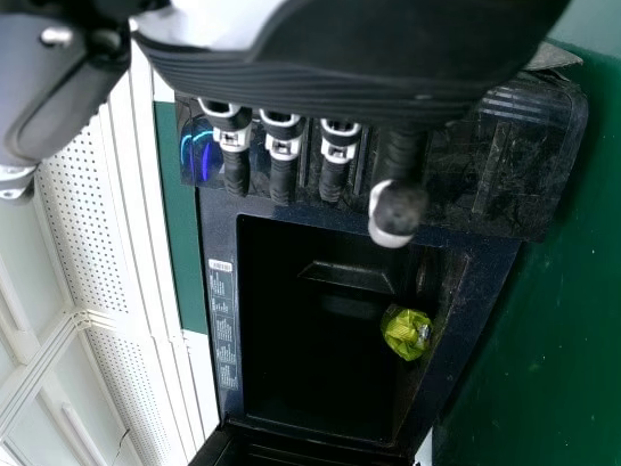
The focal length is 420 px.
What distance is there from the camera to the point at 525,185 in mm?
225

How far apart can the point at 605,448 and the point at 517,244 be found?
0.485 feet

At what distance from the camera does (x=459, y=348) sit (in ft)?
1.141

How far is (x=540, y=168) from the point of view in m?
0.218

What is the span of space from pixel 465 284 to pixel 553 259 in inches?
2.78

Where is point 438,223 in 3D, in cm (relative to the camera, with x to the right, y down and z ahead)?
(7.7, -0.5, 25.1)

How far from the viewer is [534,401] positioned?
10.09 inches

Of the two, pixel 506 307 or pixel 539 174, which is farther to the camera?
pixel 506 307

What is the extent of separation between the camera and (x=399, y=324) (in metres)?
0.427

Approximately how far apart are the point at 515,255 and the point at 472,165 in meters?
0.095

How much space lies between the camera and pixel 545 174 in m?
0.219

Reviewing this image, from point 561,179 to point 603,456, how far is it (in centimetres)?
15.5

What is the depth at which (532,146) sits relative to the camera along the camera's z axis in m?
0.213

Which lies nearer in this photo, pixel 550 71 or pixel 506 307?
pixel 550 71

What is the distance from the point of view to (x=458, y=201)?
239 millimetres

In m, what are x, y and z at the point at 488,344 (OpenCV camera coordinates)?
(0.157, 0.100, 0.353)

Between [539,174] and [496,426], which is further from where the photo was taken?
[496,426]

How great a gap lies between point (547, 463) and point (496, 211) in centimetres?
16.6

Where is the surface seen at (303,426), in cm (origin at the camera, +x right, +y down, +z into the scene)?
(-0.9, 23.1, 47.8)

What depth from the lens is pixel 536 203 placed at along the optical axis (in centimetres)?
22.9

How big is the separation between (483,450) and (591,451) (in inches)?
6.57
